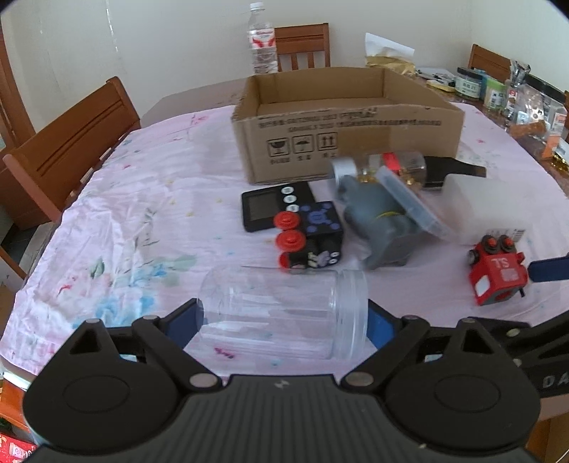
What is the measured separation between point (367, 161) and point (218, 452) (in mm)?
228

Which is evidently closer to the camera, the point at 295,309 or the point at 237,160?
the point at 295,309

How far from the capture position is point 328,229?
0.18 m

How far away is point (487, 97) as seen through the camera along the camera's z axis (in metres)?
0.42

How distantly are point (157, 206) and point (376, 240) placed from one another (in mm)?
225

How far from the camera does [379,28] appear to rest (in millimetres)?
976

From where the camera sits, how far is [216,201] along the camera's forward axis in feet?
0.86

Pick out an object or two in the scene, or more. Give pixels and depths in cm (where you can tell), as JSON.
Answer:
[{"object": "cardboard box", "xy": [348, 120], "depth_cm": 22.3}, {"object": "grey block", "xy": [380, 227], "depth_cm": 17.0}, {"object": "clear plastic jar", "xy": [284, 313]}, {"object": "black toy train", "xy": [307, 238], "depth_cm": 18.6}]

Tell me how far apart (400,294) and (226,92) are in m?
0.60

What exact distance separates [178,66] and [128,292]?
136.3cm

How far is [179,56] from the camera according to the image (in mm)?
1048

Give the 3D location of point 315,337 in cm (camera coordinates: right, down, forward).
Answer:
(1.7, 4.8, 12.4)

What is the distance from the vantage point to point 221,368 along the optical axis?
0.15m

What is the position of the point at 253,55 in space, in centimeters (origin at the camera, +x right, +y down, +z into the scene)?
(-6.3, -40.9, 48.7)

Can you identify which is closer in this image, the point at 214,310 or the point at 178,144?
the point at 214,310

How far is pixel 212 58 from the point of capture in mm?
1082

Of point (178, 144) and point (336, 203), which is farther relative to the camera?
point (178, 144)

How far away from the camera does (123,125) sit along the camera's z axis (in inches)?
20.95
